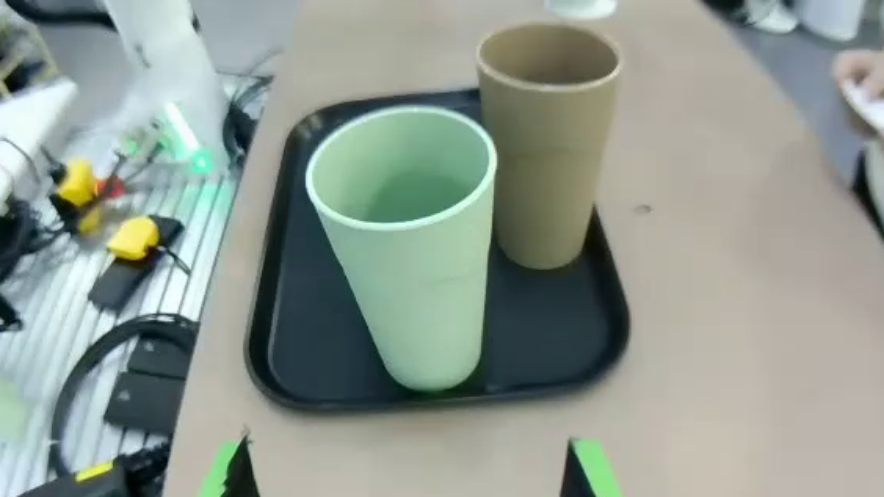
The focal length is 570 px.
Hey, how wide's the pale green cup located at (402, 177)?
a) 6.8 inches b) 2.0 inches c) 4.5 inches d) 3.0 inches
d)

